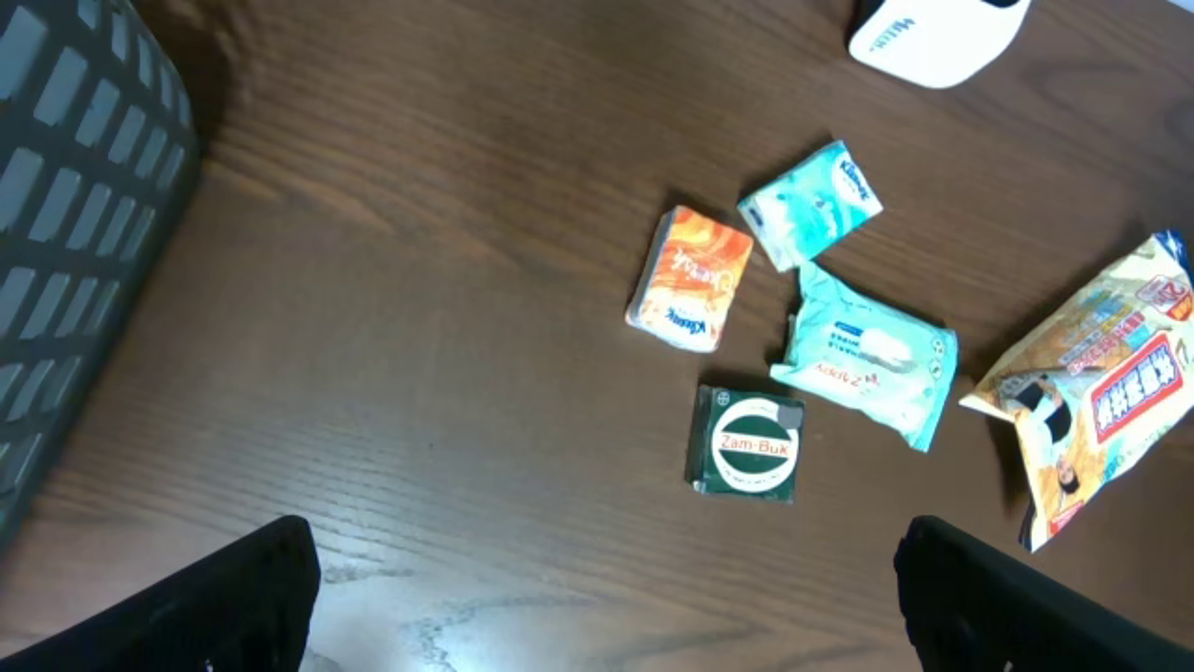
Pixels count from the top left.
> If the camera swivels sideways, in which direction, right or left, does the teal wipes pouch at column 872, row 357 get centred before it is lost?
right
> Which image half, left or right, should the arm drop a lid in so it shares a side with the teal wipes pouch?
right
